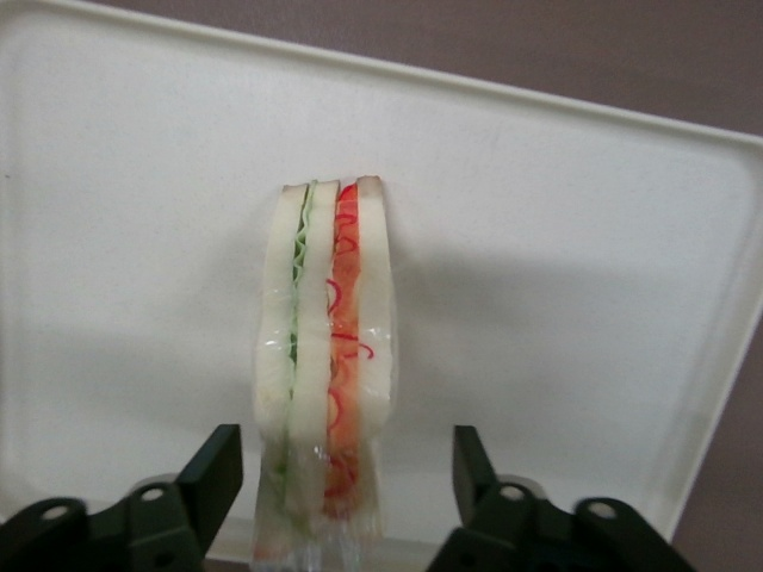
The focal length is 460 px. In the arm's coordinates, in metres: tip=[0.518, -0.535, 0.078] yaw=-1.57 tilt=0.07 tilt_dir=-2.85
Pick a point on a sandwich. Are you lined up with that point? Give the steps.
Sandwich: at (324, 358)
Where the gripper would land: (350, 440)
Error right in the picture ≈ -0.006 m
Error up in the picture ≈ 0.034 m
Picture right, in the arm's axes = (cos(yaw), sin(yaw)) = (cos(-1.57), sin(-1.57)) = (0.001, -1.000)
Picture up, in the arm's axes = (-sin(yaw), cos(yaw)) = (1.000, 0.001)
Move = error right · picture right + error up · picture up = -0.006 · (0.001, -1.000) + 0.034 · (1.000, 0.001) = (0.034, 0.006) m
Target = tip + move = (0.518, -0.535) + (0.034, 0.006) = (0.552, -0.529) m
Length of the move = √(0.034² + 0.006²) = 0.035 m
Lined up (within 0.02 m)? 0.035 ≥ 0.02, so no
